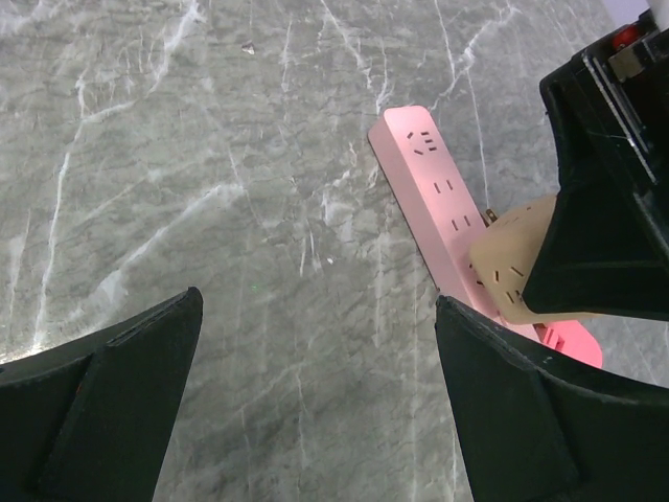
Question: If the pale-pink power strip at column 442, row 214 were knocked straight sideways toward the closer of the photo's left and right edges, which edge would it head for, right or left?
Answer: right

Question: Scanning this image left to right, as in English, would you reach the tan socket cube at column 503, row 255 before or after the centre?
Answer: after

